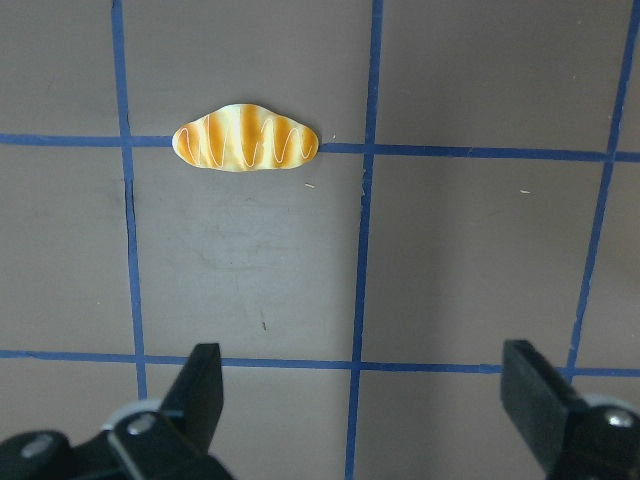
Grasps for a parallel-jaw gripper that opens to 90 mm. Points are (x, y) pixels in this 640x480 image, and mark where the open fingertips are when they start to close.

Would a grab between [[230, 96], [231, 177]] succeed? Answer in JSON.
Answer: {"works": true}

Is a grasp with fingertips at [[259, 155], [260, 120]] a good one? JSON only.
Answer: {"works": false, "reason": "too_narrow"}

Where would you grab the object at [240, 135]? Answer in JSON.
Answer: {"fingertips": [[246, 93], [250, 180]]}

